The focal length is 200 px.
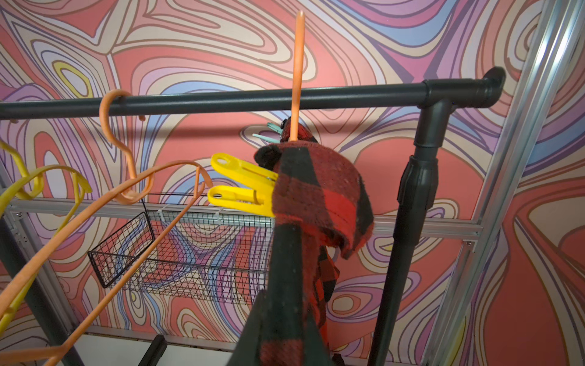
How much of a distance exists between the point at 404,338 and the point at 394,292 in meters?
0.497

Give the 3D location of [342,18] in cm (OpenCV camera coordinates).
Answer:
(11.3, -28.8, 38.3)

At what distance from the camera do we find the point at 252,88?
17.52 inches

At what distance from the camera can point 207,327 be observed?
69.3 cm

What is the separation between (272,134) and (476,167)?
1.429 ft

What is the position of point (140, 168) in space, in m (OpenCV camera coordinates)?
(-0.370, -0.034, 0.535)

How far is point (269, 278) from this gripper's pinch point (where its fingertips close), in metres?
0.045

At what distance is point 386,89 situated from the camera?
18.9cm

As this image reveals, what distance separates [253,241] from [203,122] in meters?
0.315

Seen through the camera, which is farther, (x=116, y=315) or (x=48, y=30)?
(x=116, y=315)

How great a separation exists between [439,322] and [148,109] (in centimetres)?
78.3

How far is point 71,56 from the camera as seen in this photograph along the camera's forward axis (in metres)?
0.458

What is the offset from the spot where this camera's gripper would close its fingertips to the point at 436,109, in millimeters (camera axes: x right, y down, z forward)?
(136, -113, 93)

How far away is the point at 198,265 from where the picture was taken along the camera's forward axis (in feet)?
1.917

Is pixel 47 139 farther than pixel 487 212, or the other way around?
pixel 47 139

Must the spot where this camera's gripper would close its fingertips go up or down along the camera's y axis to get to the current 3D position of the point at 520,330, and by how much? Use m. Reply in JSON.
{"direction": "down", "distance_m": 0.197}

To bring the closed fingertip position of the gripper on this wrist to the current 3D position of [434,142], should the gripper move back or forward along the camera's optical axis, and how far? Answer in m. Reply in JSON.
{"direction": "forward", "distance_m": 0.101}

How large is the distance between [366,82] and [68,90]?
68.1 centimetres

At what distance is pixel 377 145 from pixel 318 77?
0.612 ft

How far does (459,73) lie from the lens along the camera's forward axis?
1.252 feet

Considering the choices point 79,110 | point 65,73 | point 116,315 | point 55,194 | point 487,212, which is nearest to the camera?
point 79,110

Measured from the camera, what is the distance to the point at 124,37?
0.439 meters

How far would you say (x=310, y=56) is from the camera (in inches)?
16.13

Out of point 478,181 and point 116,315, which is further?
point 116,315

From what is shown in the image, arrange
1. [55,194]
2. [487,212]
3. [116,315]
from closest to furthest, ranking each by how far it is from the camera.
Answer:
[487,212]
[55,194]
[116,315]

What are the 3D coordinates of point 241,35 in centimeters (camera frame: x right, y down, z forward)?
(-8.3, -27.9, 41.6)

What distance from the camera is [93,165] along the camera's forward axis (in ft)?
1.789
